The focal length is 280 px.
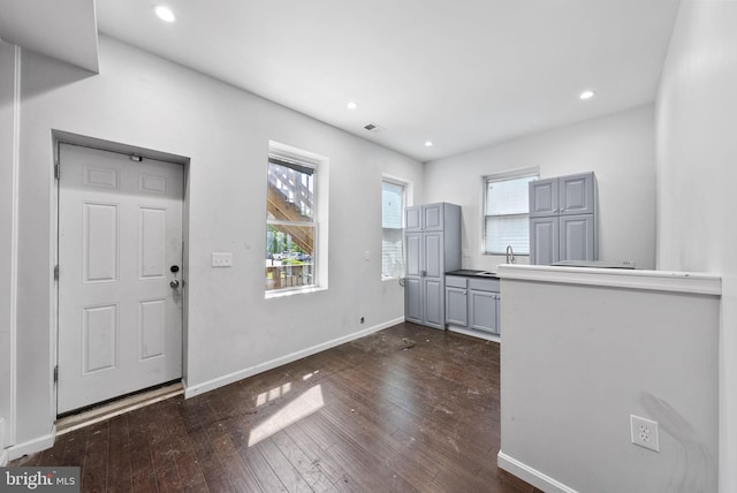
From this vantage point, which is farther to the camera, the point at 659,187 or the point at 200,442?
the point at 659,187

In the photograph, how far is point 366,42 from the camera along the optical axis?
2143 mm

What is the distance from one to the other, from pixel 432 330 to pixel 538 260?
1.77 meters

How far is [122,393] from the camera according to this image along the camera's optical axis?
2285 mm

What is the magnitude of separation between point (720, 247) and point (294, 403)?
104 inches

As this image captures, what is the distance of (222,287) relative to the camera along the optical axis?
2600mm

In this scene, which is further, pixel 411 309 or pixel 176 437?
pixel 411 309

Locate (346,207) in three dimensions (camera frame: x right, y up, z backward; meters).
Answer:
(-0.30, 0.51, -3.70)

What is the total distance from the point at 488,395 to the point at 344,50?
3.11 m

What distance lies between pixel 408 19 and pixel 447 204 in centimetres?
273

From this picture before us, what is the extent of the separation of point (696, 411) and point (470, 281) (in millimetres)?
2910

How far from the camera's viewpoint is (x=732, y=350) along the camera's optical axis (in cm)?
89

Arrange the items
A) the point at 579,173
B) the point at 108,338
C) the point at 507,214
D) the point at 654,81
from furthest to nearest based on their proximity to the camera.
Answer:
the point at 507,214, the point at 579,173, the point at 654,81, the point at 108,338

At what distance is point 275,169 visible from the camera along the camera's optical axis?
10.4ft

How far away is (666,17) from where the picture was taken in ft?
6.27

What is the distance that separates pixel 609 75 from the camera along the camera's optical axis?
101 inches

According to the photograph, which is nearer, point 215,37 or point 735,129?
point 735,129

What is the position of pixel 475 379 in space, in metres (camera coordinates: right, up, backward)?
(1.03, -1.28, -2.69)

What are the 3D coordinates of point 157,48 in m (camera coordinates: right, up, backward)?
(-1.66, 1.55, -2.19)

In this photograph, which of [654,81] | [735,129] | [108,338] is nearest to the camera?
[735,129]

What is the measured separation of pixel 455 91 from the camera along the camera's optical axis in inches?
112

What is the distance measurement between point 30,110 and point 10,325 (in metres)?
1.35

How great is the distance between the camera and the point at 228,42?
7.00ft
